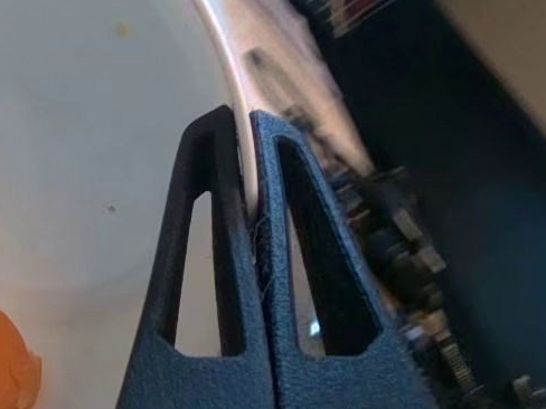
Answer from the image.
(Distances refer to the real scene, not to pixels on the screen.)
* **the point at (500, 24) distance from the point at (420, 155):** 0.228 m
* **real distance the point at (442, 160) to the point at (439, 56):** 0.181 m
* **depth reading for the point at (525, 120):** 0.985 m
* **distance from camera to the point at (482, 8):** 1.107 m
